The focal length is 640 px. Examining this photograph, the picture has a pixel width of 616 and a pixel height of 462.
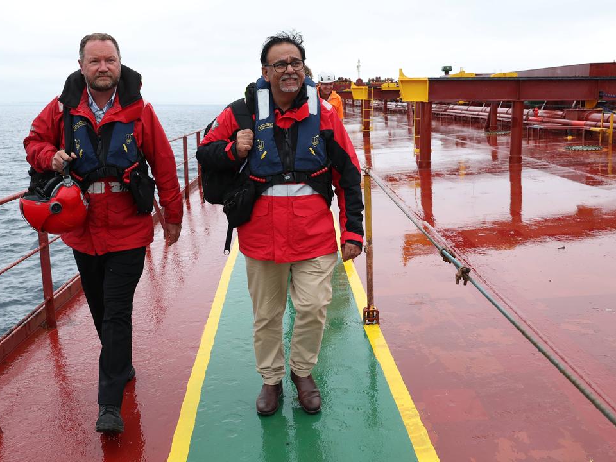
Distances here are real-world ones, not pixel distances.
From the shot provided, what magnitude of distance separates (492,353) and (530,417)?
35.5 inches

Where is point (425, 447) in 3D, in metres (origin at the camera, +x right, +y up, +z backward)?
(0.63, -1.16, -3.45)

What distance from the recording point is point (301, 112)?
3564 mm

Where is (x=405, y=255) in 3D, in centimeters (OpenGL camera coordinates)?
(110, -27, -730)

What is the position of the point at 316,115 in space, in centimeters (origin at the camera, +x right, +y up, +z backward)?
(5, 65, -362)

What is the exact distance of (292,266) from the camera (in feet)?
12.4

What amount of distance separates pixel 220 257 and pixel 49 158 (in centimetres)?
416

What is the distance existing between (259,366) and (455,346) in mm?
1616

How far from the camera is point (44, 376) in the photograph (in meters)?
4.46

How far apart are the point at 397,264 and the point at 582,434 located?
3512 mm

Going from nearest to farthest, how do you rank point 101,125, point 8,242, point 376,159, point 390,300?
point 101,125 < point 390,300 < point 376,159 < point 8,242

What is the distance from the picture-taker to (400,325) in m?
5.18

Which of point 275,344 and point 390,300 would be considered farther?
point 390,300

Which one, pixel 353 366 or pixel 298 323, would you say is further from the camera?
pixel 353 366

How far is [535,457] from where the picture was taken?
3328mm

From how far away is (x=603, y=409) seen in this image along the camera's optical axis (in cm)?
239

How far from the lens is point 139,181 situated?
3632 mm

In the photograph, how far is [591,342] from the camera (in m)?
4.78

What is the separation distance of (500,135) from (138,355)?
20067mm

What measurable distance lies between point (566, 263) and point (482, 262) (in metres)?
0.84

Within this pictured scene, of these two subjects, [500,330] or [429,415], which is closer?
[429,415]

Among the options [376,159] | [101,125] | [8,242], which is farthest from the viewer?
[8,242]

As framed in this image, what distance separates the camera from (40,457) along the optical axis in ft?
11.3
